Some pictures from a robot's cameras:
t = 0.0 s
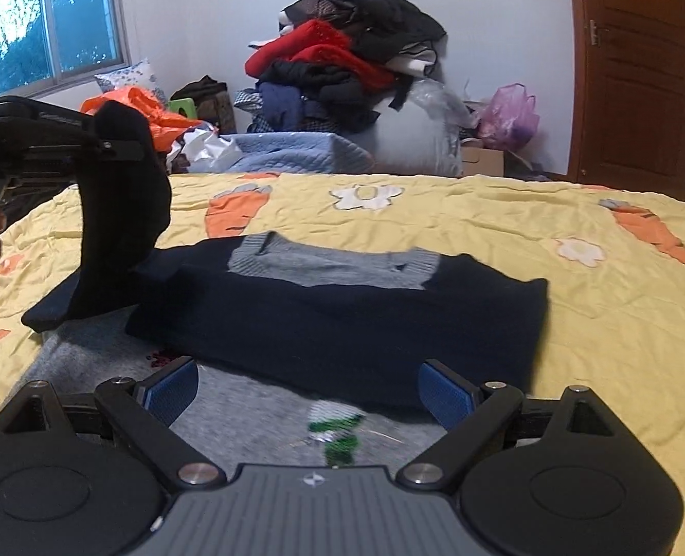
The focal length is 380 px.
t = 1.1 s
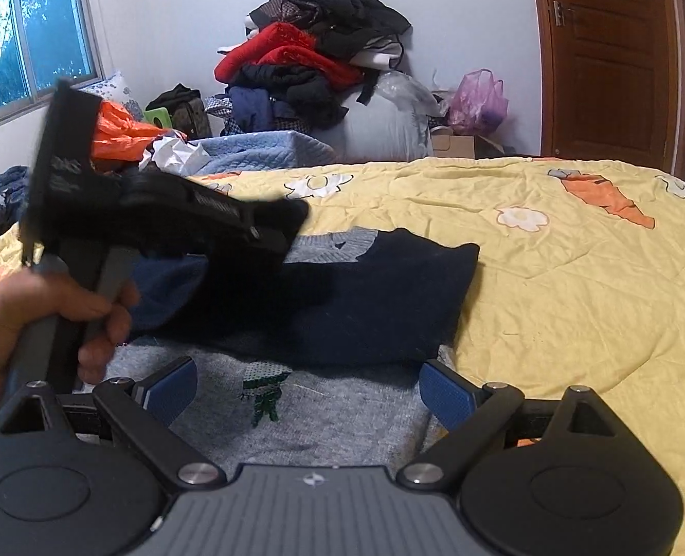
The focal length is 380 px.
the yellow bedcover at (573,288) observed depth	29.2 cm.
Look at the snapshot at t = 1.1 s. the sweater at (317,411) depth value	22.4 cm.
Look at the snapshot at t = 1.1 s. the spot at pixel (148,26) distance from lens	219.3 cm.
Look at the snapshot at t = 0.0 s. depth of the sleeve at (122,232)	28.5 cm.
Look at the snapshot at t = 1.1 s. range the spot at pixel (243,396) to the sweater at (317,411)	5.3 cm.
